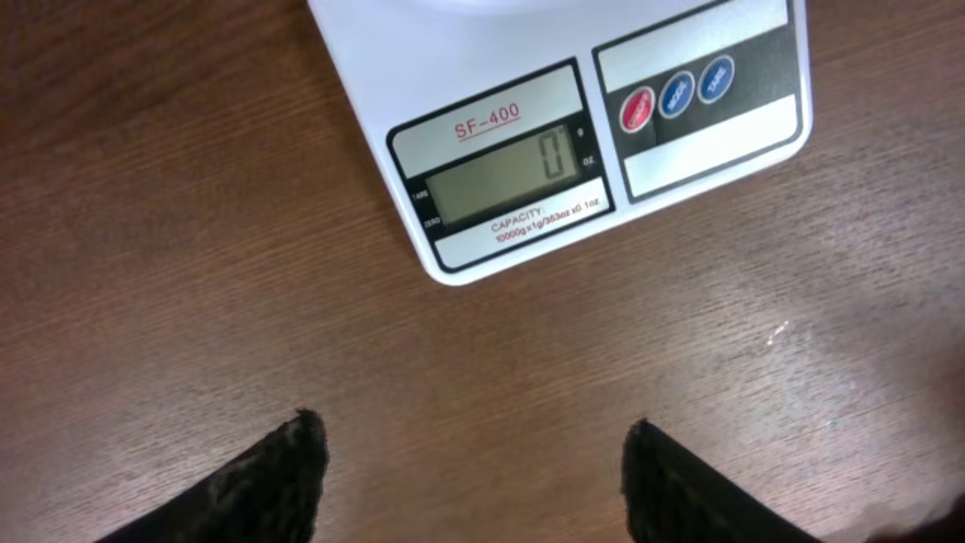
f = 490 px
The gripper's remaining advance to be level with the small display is 99 mm.
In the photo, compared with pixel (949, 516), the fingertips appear higher.
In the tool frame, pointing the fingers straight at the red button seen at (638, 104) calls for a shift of 54 mm right and 50 mm up.
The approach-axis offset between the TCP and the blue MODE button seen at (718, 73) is 108 mm.
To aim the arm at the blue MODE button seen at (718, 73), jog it 81 mm right and 60 mm up.
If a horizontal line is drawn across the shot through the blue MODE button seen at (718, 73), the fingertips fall below it.
